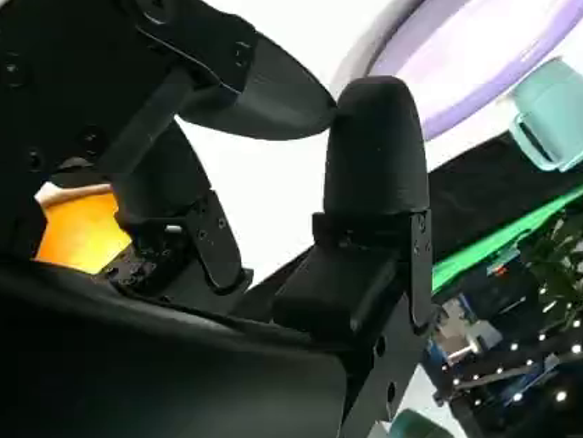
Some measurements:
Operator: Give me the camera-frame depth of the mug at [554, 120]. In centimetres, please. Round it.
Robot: 50 centimetres.
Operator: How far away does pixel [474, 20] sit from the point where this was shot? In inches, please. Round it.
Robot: 12 inches.
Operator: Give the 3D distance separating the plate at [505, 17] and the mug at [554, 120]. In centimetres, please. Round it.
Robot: 20 centimetres.
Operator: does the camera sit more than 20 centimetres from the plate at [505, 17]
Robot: Yes.
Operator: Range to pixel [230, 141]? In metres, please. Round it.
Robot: 0.29 metres.
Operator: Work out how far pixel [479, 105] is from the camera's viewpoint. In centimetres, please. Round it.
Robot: 42 centimetres.
